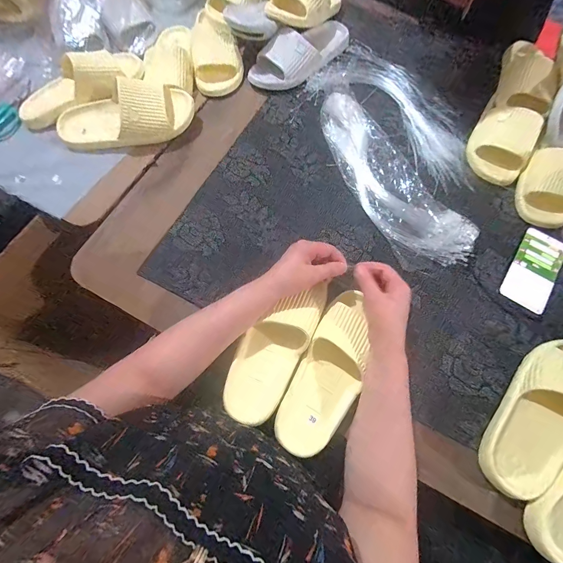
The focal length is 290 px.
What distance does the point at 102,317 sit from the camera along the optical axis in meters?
0.710

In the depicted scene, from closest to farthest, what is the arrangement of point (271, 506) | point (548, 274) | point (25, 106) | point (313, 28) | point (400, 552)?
1. point (271, 506)
2. point (400, 552)
3. point (548, 274)
4. point (25, 106)
5. point (313, 28)

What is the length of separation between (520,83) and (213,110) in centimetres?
61.7

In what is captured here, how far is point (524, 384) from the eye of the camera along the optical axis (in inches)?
16.81

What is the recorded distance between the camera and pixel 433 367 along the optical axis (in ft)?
1.510

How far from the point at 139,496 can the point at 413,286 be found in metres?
0.461

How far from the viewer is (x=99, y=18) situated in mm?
642

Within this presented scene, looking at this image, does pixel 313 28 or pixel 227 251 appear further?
pixel 313 28

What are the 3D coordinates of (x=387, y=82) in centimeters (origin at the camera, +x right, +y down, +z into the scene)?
(23.5, -44.3, 65.7)

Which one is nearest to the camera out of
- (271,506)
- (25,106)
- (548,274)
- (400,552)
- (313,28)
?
(271,506)

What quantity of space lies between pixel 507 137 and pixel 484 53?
1.072ft

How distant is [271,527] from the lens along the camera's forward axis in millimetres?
229

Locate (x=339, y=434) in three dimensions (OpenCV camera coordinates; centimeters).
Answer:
(7.9, 20.9, 40.0)

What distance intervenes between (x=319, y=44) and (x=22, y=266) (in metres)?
0.791

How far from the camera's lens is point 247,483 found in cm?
25.8

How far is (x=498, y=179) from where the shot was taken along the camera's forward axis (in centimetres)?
56.9

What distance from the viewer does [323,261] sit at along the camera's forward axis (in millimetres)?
429

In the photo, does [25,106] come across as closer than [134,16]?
Yes

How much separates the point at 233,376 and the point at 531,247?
1.819ft

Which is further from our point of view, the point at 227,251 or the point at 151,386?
the point at 227,251

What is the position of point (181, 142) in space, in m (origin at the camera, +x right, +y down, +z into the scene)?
(-0.203, -0.279, 0.593)

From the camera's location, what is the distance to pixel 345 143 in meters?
0.582

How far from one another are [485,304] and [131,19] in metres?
0.946
